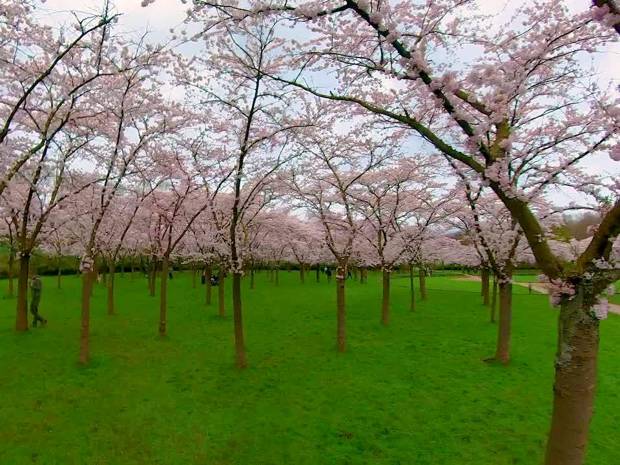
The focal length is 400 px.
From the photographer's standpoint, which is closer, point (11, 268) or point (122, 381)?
point (122, 381)

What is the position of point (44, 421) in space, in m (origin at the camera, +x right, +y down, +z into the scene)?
(-4.65, 3.30, 6.89)

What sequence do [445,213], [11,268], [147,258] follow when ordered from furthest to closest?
[147,258] → [11,268] → [445,213]

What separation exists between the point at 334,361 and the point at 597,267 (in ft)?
27.8

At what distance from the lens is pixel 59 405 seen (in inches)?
297

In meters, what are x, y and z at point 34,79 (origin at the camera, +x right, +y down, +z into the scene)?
(-5.01, -2.79, 7.16)

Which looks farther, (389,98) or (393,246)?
(393,246)

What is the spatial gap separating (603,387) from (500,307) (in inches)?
109

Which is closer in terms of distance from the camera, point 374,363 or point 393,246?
point 374,363

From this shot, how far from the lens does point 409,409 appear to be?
8.19 metres

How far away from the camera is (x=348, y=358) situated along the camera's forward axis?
38.0 ft

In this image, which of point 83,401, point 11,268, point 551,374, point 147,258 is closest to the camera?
point 83,401

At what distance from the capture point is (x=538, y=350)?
12.9 m

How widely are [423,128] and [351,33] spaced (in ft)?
6.45

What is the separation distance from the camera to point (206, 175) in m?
12.6

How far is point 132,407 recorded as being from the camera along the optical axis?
770cm

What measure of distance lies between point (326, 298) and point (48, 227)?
15.7m

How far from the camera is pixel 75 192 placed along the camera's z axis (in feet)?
31.5

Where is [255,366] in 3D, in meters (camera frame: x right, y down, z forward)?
(-1.44, 3.52, 10.49)

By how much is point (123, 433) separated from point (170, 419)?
83 cm

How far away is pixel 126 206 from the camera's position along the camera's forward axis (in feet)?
46.4

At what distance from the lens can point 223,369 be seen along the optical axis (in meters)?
10.1

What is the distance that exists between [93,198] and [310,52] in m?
9.60
